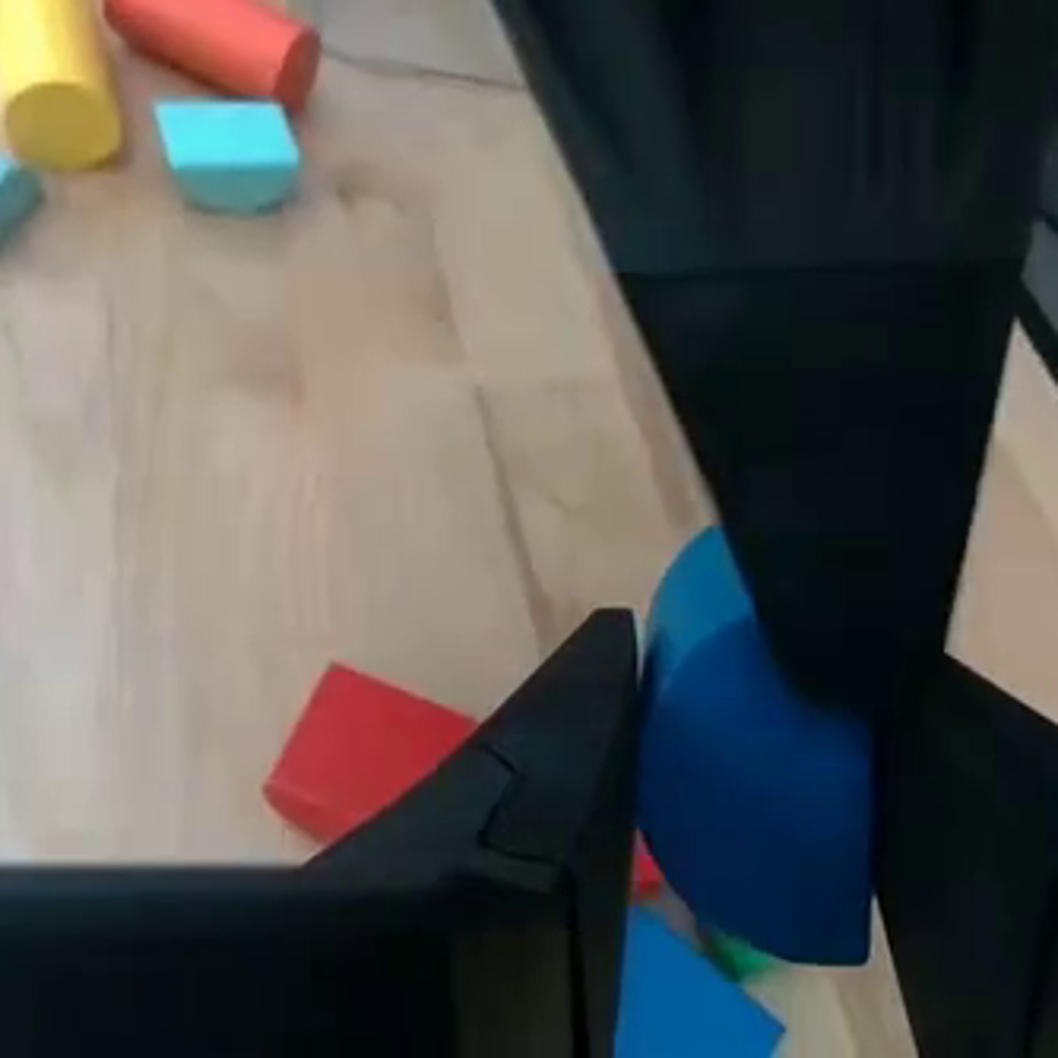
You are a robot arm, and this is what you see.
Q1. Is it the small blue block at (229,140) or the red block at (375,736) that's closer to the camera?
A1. red block

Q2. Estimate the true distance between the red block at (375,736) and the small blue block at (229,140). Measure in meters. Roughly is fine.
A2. 0.19

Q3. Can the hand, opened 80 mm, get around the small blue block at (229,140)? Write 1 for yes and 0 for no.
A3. 1

